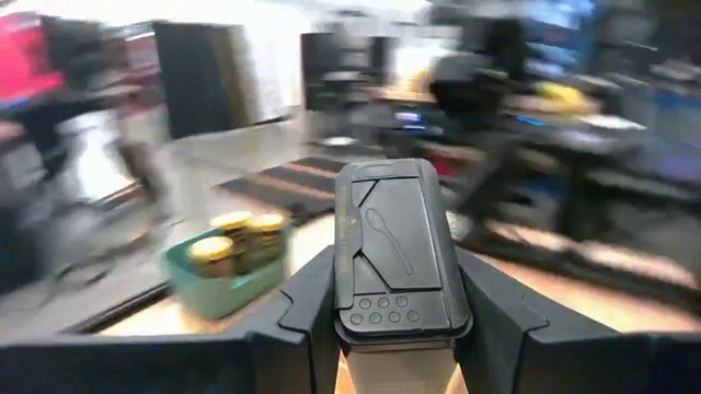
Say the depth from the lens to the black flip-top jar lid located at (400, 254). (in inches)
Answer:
Somewhere near 3.3 in.
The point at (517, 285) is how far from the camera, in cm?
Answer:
Roughly 7.4 cm.
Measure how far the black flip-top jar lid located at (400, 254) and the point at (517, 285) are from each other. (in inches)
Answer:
Estimated: 1.0 in.
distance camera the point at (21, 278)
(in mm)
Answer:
Looks like 2023 mm.
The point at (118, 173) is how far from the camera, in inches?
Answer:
It's roughly 116.5 in from the lens.
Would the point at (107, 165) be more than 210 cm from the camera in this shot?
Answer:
Yes.
